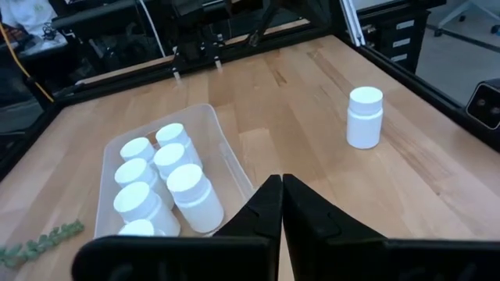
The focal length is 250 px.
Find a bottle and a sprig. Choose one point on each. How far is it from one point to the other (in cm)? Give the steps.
Bottle: pixel (365, 110), depth ≈ 28.9 cm
Sprig: pixel (14, 256), depth ≈ 28.6 cm
Gap across the image ≈ 43.4 cm
Depth gap = 28.9 - 28.6 = 0.3 cm
Straight-line distance = sqrt(gap across the image^2 + depth gap^2) = sqrt(43.4^2 + 0.3^2) = 43.4 cm
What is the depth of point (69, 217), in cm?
34.1
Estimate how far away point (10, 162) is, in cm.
47.3
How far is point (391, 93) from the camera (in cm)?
40.6
